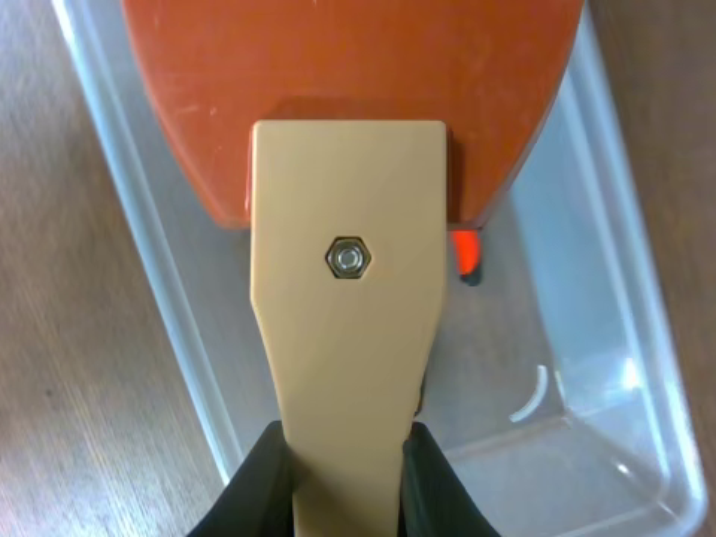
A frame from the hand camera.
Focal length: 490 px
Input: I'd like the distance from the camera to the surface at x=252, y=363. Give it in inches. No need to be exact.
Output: 12 in
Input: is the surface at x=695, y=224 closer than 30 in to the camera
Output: Yes
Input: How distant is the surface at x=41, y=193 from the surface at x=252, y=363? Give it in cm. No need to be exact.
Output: 16 cm
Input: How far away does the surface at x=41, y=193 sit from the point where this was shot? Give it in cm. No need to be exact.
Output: 28 cm
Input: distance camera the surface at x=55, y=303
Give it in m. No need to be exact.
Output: 0.29 m
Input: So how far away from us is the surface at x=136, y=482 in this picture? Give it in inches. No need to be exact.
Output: 12 in
